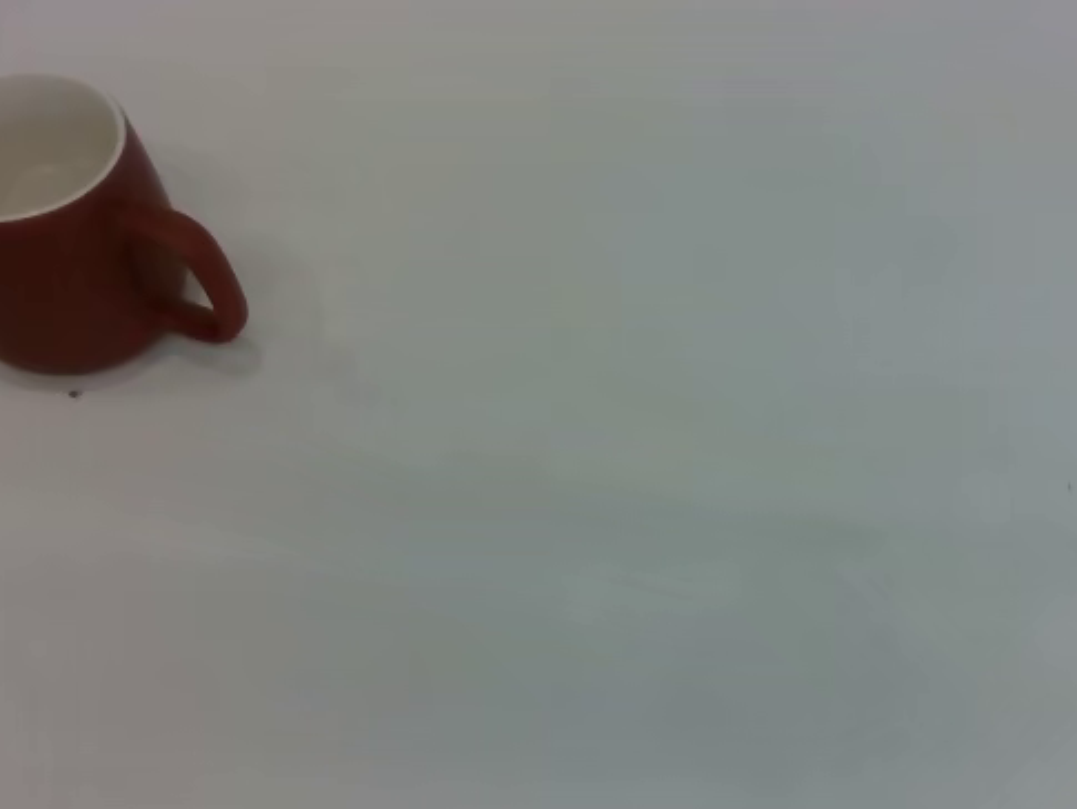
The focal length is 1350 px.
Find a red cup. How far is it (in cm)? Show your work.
Position in the image: (87, 250)
Edge pixels: (114, 103), (114, 365)
Size in the image = 365 − 103 = 262 px
True size ≈ 10.4 cm
Depth = focal length × true size / size in the image = 1350 × 10.4 / 262 = 53.6 cm
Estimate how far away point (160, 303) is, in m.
0.54
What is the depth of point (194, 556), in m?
0.52
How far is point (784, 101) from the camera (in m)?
0.67
